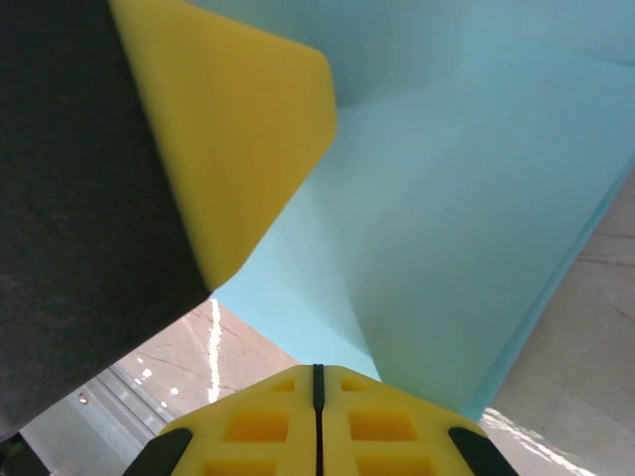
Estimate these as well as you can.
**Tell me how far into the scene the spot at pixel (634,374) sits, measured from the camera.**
67 mm

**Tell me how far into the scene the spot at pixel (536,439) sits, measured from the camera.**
83 mm

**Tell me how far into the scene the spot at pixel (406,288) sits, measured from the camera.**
88 mm

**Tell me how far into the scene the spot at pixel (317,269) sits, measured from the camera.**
103 mm

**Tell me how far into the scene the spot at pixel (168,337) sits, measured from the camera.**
176 mm

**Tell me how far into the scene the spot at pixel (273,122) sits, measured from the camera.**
53 mm

